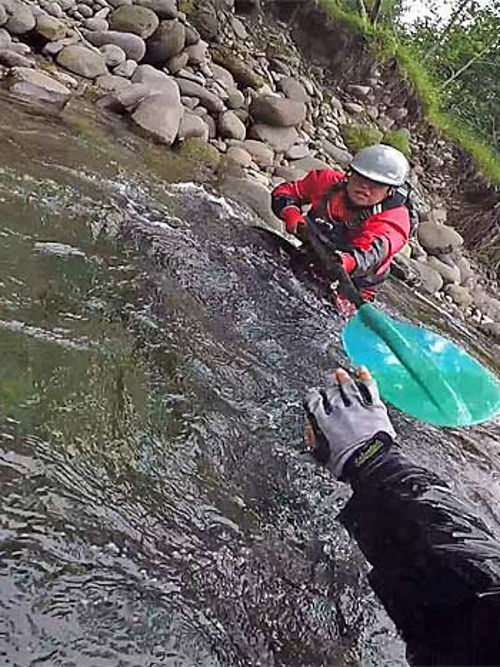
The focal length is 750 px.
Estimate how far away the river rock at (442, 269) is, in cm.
715.0
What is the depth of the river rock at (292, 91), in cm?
723.8
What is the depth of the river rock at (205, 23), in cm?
685.5
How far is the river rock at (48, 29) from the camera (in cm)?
528.9
